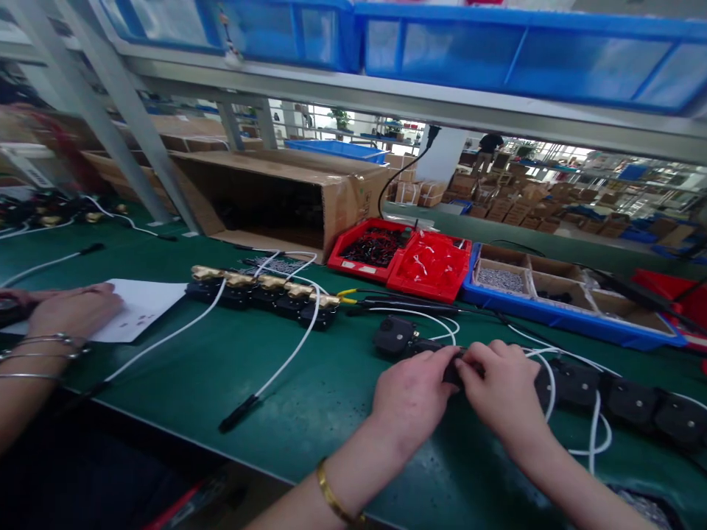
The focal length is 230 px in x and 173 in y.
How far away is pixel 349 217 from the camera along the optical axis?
61.5cm

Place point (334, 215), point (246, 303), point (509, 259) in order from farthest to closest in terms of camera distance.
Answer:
1. point (509, 259)
2. point (334, 215)
3. point (246, 303)

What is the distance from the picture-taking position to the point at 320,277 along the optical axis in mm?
590

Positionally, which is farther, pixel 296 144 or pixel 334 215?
pixel 296 144

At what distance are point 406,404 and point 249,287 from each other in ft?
1.22

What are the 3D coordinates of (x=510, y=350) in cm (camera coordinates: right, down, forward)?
(20.3, 14.7, 26.5)

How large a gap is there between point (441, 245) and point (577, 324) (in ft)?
1.21

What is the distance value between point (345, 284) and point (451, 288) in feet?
0.81

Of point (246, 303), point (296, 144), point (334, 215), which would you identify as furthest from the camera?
point (296, 144)

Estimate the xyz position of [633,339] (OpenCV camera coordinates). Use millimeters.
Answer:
(563, 203, 362)

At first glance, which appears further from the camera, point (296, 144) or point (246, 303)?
point (296, 144)

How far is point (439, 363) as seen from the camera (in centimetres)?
26.1

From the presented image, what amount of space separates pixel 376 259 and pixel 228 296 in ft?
1.00

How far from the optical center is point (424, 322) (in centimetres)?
42.1

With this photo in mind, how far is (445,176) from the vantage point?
129.87 inches

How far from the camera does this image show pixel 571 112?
23.6 cm

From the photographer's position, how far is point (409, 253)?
1.703 feet

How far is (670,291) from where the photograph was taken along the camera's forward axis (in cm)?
39.9

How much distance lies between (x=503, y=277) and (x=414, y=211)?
0.66 meters

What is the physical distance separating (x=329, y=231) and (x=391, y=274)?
194 millimetres

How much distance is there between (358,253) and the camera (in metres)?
0.59

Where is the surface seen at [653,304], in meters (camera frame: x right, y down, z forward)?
(0.658, 0.118, 0.385)
